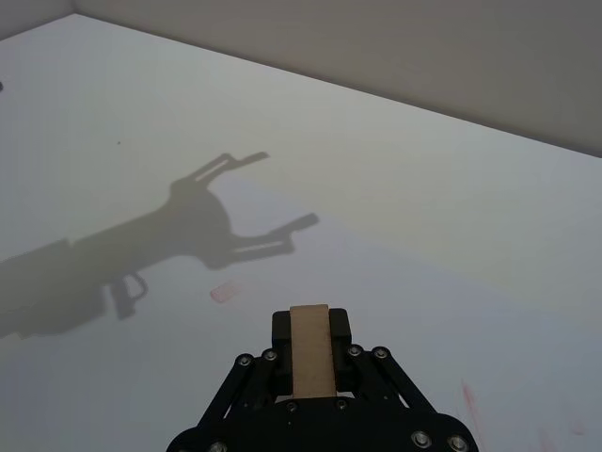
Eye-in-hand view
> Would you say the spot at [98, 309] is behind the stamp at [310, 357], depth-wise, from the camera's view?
yep
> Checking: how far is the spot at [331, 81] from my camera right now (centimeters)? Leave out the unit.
40.6
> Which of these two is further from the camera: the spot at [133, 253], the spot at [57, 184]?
spot at [57, 184]
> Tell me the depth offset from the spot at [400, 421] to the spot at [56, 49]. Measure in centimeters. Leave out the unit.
38.0
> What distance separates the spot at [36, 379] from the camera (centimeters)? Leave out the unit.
19.9
